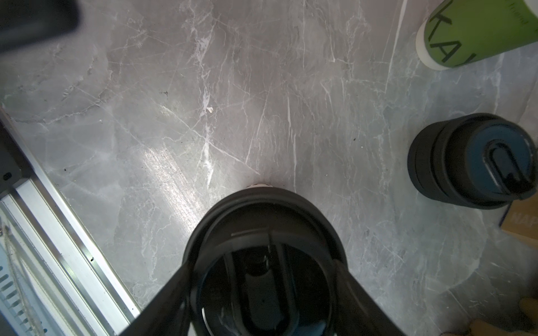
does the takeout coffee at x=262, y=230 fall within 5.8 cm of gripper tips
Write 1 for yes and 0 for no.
1
